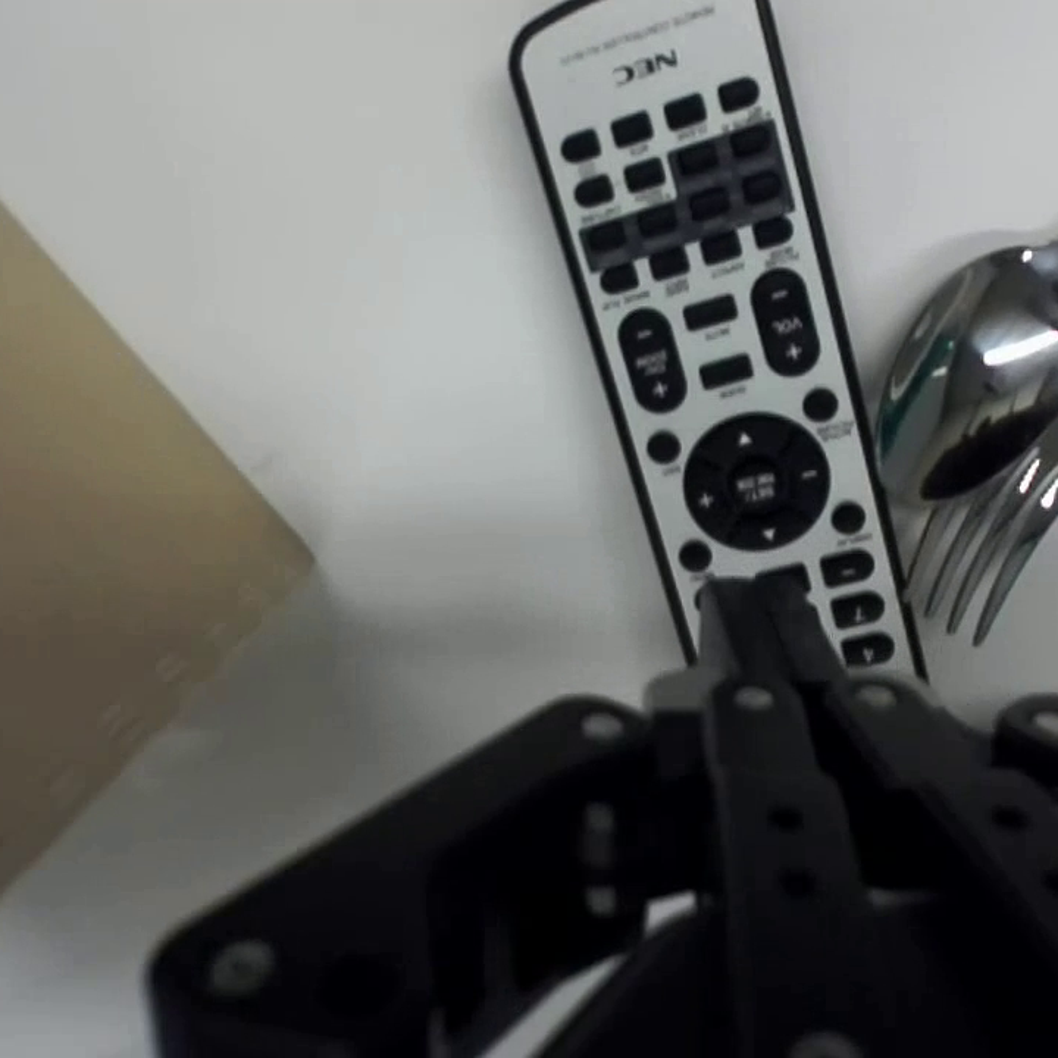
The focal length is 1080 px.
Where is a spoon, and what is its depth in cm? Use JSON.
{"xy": [997, 354], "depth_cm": 22.1}
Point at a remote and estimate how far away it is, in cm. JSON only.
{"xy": [644, 75], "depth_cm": 20.8}
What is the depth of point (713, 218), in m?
0.215
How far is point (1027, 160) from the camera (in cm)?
22.3
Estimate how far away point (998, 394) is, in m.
0.222
